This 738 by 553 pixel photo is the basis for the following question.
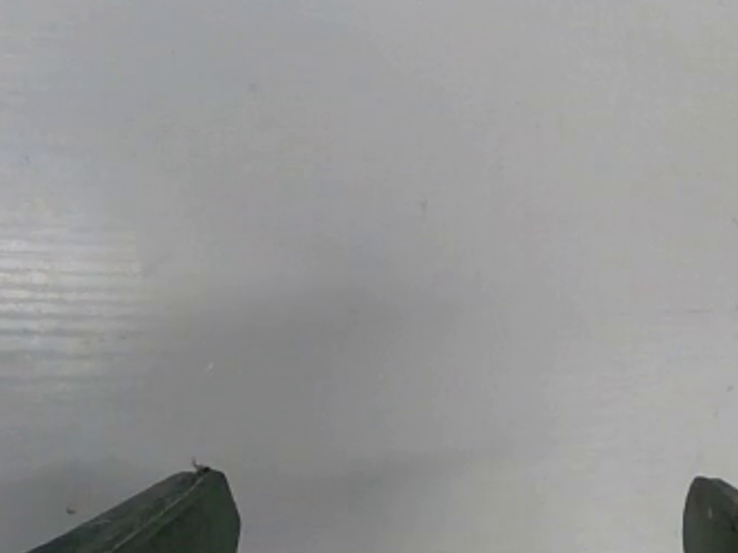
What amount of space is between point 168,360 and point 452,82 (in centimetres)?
10.3

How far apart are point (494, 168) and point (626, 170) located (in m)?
0.046

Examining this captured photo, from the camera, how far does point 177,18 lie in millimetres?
228

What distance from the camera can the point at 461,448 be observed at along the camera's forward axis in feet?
0.815

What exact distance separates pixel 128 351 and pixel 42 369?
0.058ft

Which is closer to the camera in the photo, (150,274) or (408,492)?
(150,274)

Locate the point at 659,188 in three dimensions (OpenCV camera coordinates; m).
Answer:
(0.088, -0.027, 0.284)

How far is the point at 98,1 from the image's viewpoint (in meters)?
0.222

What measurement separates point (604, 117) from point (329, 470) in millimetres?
129

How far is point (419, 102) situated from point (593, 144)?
56 millimetres

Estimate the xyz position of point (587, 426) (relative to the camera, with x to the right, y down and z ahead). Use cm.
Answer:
(6.2, 4.3, 26.5)

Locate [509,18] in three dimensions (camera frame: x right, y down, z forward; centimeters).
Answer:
(3.9, -7.0, 26.6)

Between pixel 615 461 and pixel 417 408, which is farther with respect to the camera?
pixel 615 461

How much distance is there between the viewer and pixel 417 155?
0.823ft

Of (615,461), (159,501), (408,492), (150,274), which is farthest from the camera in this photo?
(615,461)

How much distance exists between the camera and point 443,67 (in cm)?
25.7

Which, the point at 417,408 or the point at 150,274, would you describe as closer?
the point at 150,274

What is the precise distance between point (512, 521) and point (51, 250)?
0.133 meters

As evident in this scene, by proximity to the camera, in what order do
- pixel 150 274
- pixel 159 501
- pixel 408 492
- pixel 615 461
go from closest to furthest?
pixel 159 501 → pixel 150 274 → pixel 408 492 → pixel 615 461

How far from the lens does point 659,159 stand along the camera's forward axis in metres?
0.285

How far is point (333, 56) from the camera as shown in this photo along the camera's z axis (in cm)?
24.3

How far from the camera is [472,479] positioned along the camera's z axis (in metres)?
0.249

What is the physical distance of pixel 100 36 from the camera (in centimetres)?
22.1
